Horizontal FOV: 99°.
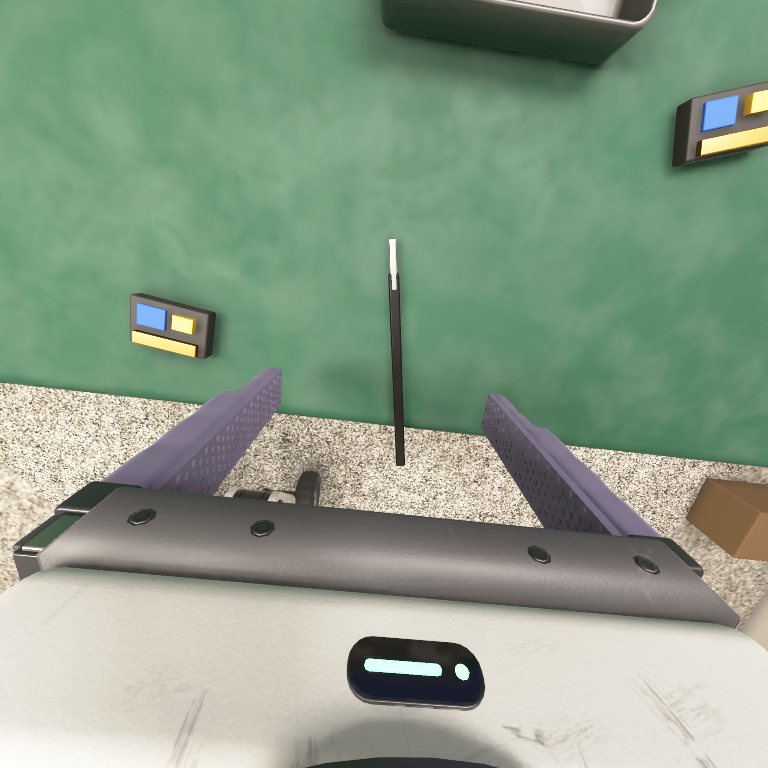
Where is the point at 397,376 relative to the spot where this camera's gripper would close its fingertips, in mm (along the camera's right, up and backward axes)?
(10, 15, -50)

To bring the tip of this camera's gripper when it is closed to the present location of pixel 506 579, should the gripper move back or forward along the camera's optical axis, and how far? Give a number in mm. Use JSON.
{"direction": "back", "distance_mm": 145}

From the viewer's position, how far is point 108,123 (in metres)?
0.207

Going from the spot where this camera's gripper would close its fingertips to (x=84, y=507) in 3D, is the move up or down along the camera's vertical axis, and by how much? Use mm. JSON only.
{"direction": "down", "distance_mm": 20}

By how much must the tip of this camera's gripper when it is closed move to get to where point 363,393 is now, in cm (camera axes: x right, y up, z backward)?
(-1.7, 0.2, -6.0)

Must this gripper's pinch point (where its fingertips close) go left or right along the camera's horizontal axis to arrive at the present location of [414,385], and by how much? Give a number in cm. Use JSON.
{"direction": "right", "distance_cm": 2.5}

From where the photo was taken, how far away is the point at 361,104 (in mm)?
205

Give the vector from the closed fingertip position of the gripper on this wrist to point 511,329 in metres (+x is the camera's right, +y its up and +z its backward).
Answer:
(0.098, 0.051, -0.044)

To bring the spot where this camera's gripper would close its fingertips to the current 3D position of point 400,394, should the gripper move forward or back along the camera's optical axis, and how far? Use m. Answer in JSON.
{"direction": "forward", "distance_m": 0.055}

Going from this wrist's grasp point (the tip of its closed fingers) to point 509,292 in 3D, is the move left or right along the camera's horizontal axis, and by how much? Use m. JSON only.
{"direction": "right", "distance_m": 0.093}

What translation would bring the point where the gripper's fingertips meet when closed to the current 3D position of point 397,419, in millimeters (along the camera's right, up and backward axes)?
(11, -20, -62)

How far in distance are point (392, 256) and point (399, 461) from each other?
0.543ft

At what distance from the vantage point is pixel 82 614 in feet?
0.155

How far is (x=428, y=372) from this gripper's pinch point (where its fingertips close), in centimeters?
6.8

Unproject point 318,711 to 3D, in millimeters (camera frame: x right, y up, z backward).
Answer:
(-8, -40, -40)

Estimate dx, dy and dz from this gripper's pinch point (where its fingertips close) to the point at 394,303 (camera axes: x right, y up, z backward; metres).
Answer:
(0.007, 0.068, -0.032)

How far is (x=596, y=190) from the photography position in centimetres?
22.1

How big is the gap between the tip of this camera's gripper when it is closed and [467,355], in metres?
0.089
